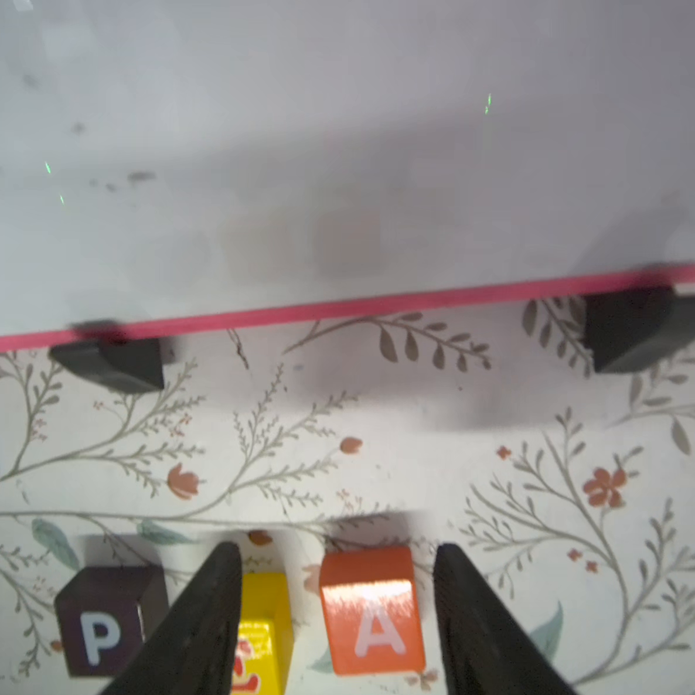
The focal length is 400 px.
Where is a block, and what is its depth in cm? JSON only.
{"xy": [367, 584], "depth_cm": 11.9}
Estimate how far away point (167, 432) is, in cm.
13.2
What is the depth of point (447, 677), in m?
0.09
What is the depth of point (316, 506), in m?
0.13
